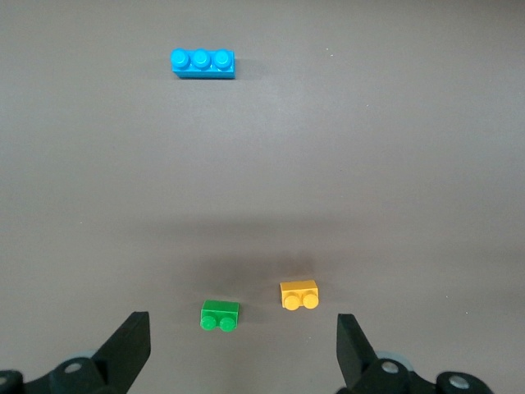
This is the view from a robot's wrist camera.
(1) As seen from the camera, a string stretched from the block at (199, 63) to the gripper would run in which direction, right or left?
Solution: right
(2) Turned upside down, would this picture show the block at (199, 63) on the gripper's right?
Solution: yes
